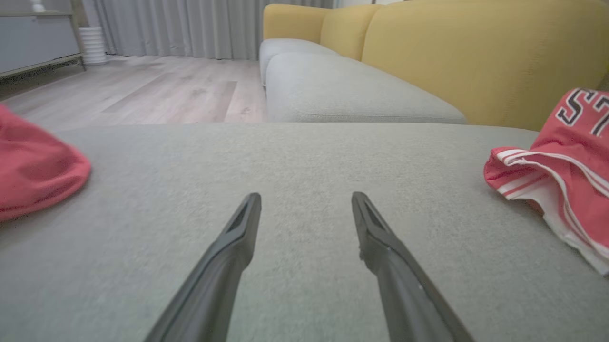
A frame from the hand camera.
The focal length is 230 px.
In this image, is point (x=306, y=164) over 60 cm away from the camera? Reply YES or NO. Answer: NO
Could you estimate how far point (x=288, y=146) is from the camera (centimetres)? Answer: 30.8 cm
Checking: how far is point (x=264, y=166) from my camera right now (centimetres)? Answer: 26.2 cm
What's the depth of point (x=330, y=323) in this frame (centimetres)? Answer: 13.9 cm
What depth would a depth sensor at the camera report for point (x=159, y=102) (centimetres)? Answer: 155.4 cm
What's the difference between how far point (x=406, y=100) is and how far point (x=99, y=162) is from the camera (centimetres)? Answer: 42.7 cm
